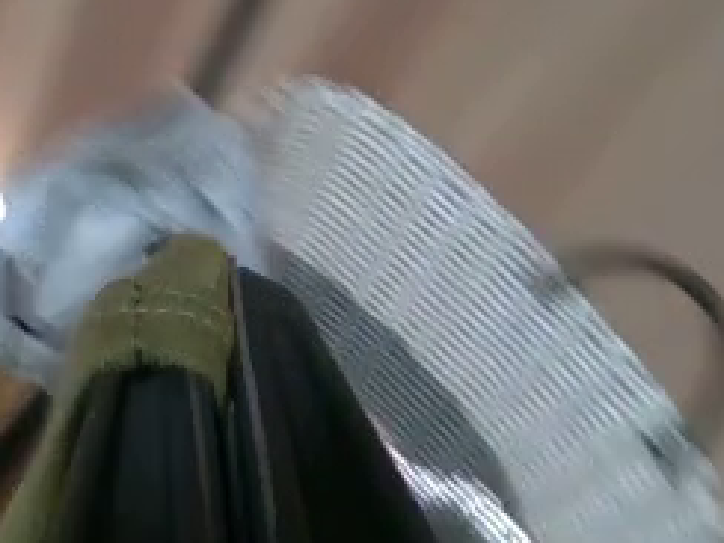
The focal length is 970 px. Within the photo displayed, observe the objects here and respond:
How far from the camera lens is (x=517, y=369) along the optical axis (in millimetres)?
686

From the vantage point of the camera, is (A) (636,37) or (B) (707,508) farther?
(A) (636,37)

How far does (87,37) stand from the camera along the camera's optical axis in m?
0.884

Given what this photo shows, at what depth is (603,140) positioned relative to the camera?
34.14 inches

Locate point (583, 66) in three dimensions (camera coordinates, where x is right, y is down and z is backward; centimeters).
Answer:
(16.6, -15.9, -82.7)

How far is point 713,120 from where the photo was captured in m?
0.838

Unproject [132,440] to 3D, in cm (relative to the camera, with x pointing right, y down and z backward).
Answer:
(-2.5, 1.8, -10.1)

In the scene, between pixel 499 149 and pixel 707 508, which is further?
pixel 499 149

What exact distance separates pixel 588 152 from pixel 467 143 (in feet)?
0.322

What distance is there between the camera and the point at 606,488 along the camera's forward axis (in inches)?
26.16

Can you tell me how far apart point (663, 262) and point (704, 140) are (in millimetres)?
125

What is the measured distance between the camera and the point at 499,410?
0.713 meters

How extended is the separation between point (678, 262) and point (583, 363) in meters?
0.300

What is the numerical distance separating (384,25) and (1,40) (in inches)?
14.96

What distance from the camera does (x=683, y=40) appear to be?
80.0 cm

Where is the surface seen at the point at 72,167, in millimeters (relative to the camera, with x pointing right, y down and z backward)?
(-145, -53, -470)

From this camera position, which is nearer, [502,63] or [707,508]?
[707,508]

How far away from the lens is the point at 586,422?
67.6 centimetres

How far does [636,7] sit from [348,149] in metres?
0.240

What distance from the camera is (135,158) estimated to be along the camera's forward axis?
48.4cm

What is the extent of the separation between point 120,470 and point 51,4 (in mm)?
860
